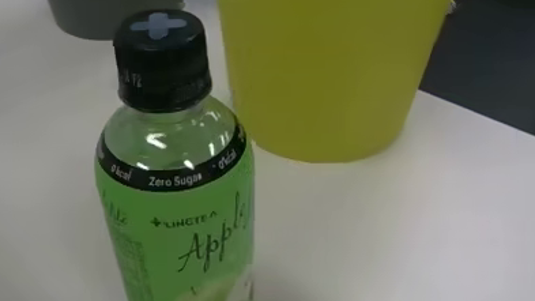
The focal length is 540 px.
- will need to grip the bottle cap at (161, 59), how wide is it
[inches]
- Edge to edge, the bottle cap at (161, 59) spans 1.1 in.
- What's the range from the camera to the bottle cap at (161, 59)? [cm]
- The bottle cap at (161, 59) lies at roughly 16.3 cm from the camera.
